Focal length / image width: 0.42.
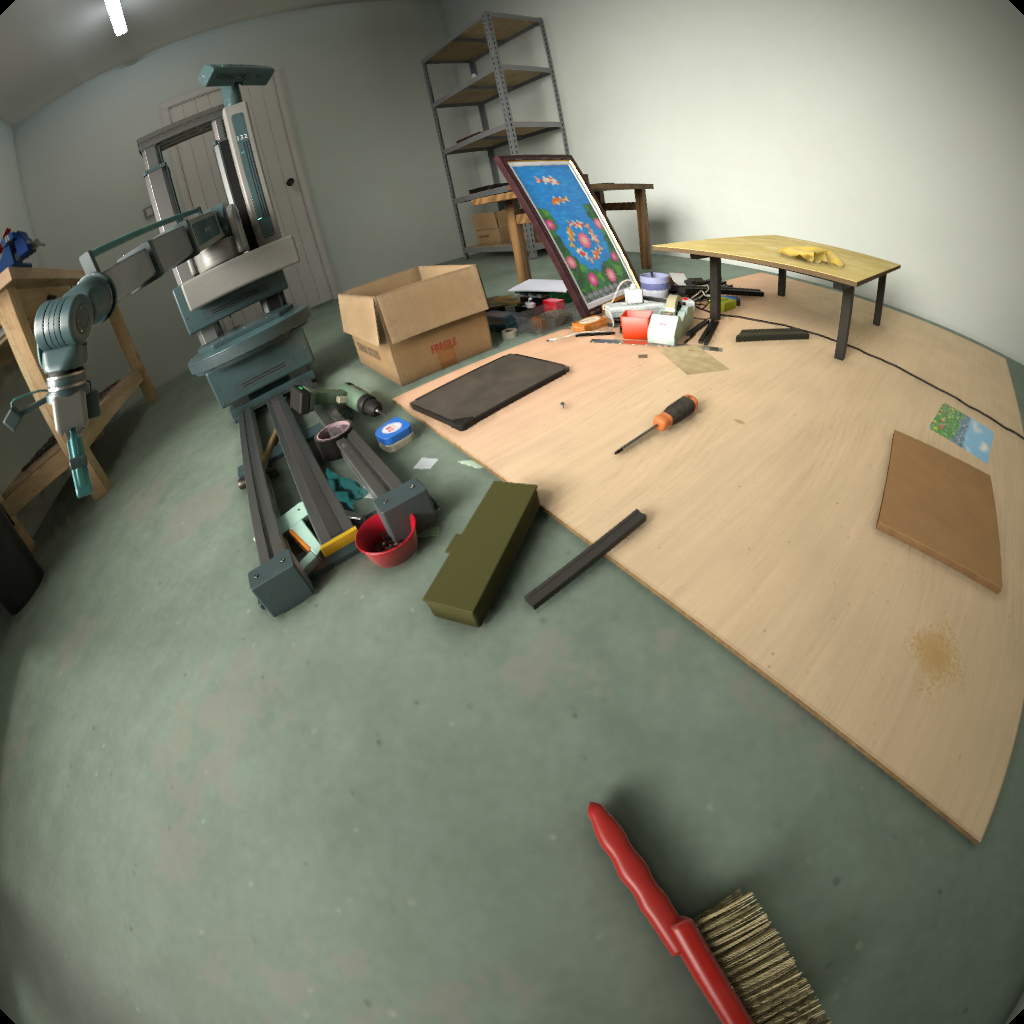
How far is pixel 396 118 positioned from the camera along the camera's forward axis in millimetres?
2265

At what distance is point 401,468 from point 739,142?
2203 millimetres

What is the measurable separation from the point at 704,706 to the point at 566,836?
0.168m

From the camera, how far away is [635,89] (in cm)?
147.9

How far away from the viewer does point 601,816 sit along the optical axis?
0.262 meters

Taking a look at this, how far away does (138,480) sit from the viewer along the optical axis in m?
1.018

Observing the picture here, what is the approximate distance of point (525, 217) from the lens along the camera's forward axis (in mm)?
1361

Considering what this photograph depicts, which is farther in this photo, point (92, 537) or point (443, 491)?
point (92, 537)

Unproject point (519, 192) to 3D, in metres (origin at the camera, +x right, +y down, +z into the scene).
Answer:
(0.022, -0.946, 1.030)

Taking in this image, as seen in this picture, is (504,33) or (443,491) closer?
(443,491)

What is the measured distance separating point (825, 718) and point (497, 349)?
1084 mm

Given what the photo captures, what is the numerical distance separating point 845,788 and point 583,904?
0.792 ft

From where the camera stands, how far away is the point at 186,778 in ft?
1.077

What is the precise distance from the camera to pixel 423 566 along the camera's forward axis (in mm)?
537

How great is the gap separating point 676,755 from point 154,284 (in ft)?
11.678

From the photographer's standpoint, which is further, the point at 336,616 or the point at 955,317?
the point at 955,317

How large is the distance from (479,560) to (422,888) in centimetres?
34.2

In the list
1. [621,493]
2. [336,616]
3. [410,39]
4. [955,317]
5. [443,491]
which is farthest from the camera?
[410,39]

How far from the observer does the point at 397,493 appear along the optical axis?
561 mm

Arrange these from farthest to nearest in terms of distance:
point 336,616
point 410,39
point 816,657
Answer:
point 410,39
point 336,616
point 816,657

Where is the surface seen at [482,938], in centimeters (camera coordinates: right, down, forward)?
(-2.3, 32.8, 21.4)

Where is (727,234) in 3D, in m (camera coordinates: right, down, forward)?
(1.115, -1.436, 1.708)

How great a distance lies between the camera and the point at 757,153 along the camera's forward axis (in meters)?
1.282
